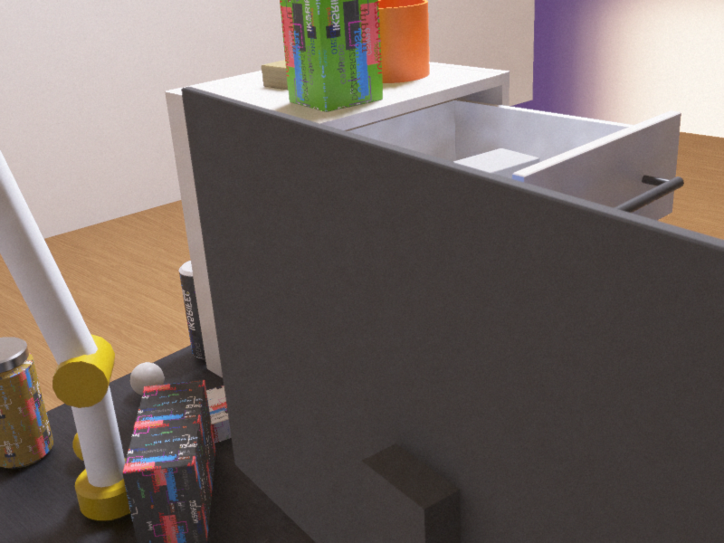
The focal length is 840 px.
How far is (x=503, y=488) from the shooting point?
0.420 m

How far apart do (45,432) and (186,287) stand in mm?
260

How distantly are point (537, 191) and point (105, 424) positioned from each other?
2.052 feet

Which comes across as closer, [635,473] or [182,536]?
[635,473]

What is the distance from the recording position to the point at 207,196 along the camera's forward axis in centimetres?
61.4

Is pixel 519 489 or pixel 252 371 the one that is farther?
pixel 252 371

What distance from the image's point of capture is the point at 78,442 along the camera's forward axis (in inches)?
37.27

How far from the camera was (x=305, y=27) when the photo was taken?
837mm

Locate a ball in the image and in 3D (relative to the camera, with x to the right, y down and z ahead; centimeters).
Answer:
(146, 376), at (-27.4, 13.4, 107.1)

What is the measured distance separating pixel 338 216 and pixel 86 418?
0.478m

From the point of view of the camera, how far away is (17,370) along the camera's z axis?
3.041 feet

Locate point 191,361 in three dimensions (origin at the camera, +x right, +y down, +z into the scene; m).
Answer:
(-0.237, 0.125, 1.172)

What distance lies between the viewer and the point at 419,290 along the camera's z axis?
43.1 centimetres

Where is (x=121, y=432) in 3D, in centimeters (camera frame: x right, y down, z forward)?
(-29.1, 19.4, 102.1)

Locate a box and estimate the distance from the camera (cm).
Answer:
(171, 464), 79.5 cm

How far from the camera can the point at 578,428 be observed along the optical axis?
0.364m

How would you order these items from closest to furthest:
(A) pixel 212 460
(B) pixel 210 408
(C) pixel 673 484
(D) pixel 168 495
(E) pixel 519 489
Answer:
(C) pixel 673 484 < (E) pixel 519 489 < (D) pixel 168 495 < (A) pixel 212 460 < (B) pixel 210 408

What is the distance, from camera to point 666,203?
2.806 ft

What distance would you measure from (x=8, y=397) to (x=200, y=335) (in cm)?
28.7
